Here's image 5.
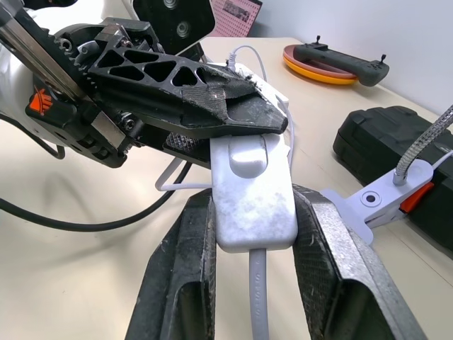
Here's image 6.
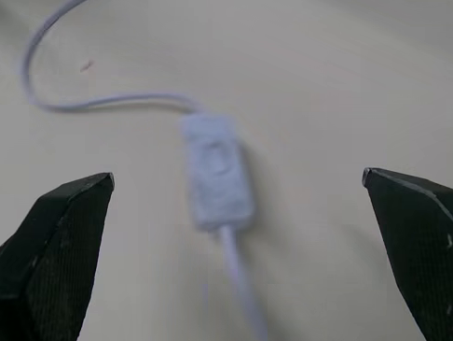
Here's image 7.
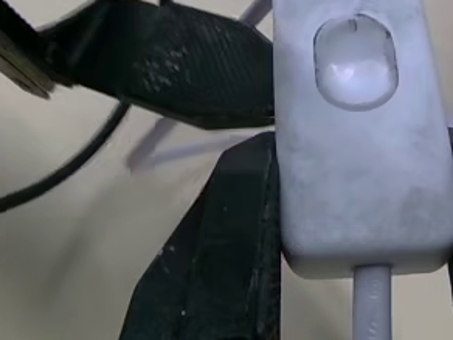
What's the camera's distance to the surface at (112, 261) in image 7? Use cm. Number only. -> 24.3
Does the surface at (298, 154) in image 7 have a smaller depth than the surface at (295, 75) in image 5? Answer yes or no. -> Yes.
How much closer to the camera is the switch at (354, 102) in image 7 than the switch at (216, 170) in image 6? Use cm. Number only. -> 7.5
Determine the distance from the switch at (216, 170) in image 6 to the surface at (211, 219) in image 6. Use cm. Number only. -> 2.3
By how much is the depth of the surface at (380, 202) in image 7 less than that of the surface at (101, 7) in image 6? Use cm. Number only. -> 18.4
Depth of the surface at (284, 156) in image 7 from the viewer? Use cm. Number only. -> 8.7
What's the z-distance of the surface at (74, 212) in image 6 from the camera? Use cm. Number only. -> 7.4
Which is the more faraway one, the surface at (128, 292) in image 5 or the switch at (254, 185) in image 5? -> surface at (128, 292) in image 5
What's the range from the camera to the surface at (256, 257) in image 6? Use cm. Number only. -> 16.1
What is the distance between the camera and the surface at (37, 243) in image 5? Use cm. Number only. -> 22.1
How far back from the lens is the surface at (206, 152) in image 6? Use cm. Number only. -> 16.7
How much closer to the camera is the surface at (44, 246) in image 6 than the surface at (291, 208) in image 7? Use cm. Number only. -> 2.2
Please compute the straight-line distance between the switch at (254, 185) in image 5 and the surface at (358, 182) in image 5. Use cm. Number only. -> 31.9
